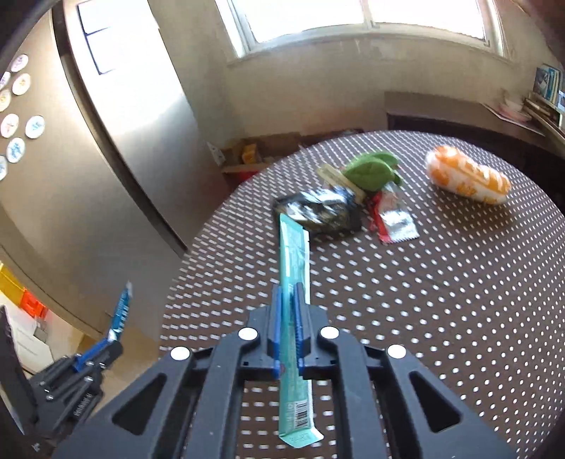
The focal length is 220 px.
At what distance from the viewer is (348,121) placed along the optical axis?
1009 mm

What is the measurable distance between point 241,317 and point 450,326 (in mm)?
174

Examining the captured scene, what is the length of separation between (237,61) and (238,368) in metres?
1.351

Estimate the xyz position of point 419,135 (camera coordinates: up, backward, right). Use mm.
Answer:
(187, -310, 249)

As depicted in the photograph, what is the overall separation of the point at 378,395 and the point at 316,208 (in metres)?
0.183

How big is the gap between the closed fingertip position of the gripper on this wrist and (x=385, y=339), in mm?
82

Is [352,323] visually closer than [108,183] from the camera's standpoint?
Yes

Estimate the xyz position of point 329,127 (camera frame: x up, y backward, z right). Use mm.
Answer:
(608, -1080, 257)

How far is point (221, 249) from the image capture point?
24.1 centimetres

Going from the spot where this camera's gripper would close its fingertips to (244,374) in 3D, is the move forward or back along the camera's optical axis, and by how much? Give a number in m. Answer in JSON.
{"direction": "back", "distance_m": 0.067}

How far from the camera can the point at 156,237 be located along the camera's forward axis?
0.804 meters

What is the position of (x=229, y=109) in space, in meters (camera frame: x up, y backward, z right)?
(0.813, -1.187, -0.343)

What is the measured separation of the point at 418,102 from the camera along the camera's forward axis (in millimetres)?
616

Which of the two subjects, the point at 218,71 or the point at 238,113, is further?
the point at 238,113

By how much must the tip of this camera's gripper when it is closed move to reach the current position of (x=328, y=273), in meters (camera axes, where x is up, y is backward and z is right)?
(0.005, -0.056, 0.038)

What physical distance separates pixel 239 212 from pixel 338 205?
13.0 centimetres

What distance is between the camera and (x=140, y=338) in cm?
95.8

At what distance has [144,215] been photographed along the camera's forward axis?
734 millimetres

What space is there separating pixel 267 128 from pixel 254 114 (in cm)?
12.2

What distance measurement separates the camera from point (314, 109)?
3.365 ft

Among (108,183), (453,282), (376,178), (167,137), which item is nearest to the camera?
(453,282)

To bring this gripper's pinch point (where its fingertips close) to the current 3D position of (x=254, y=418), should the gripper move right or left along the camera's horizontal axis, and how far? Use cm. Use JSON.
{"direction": "left", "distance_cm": 2.2}

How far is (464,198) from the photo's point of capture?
193 mm

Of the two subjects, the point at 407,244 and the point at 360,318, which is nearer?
the point at 360,318

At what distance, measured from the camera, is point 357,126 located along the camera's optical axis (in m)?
1.008

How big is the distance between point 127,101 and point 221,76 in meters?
0.686

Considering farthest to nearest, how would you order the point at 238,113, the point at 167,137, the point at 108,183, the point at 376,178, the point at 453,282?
the point at 238,113
the point at 167,137
the point at 108,183
the point at 376,178
the point at 453,282
